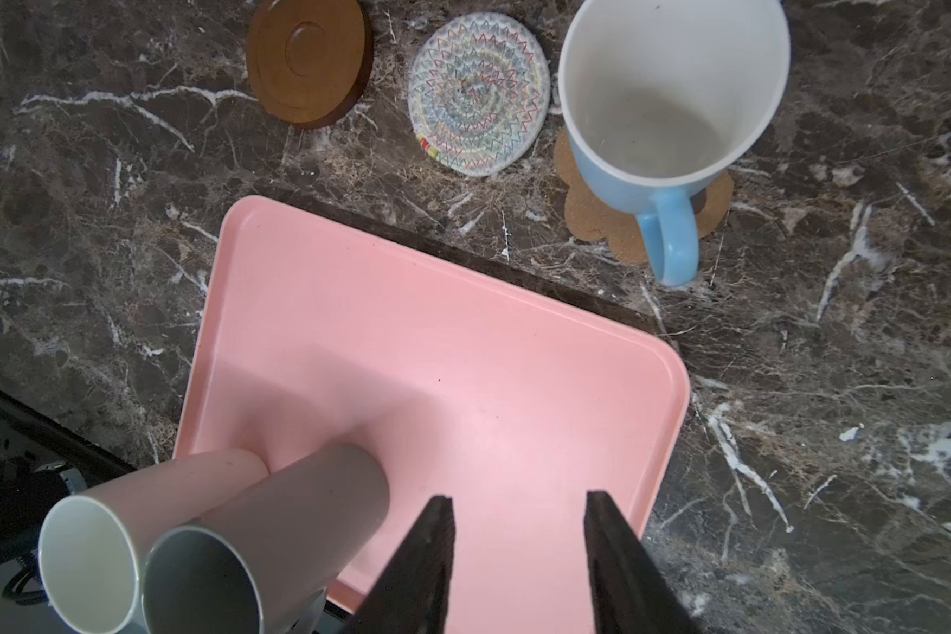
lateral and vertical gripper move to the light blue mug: Right 0.08 m, up 0.11 m
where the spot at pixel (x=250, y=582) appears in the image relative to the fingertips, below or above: Below
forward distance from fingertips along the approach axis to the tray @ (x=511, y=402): 0.15 m
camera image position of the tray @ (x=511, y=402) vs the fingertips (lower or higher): Higher
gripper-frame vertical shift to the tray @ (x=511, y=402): Down 0.09 m
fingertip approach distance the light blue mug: 0.15 m
